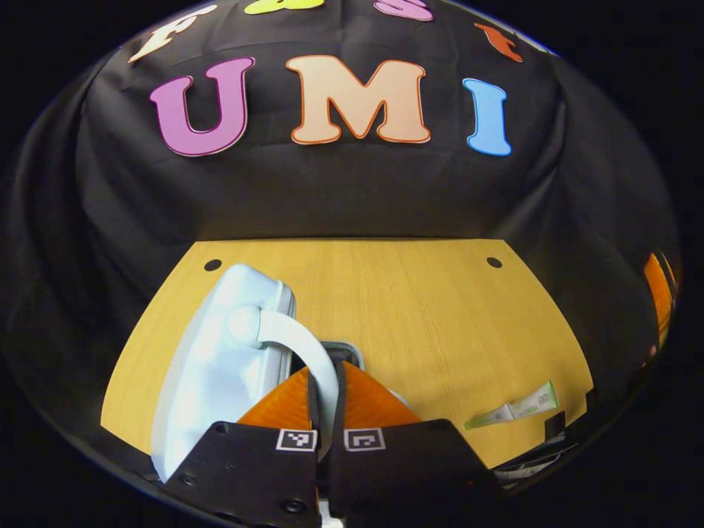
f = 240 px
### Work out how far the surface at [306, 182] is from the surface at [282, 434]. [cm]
The real-world distance between the surface at [306, 182] and the surface at [282, 434] is approximately 59.4 centimeters.

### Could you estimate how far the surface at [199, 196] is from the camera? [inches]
Relative to the camera, the surface at [199, 196] sits at a depth of 21.4 inches.

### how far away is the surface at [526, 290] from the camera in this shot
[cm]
In camera coordinates, the surface at [526, 290] has a depth of 52.7 centimeters.

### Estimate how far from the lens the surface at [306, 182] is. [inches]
From the lens, the surface at [306, 182] is about 22.1 inches away.

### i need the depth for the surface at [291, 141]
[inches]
The range from the camera to the surface at [291, 141] is 18.7 inches.

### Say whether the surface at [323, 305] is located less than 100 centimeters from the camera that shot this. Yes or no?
yes

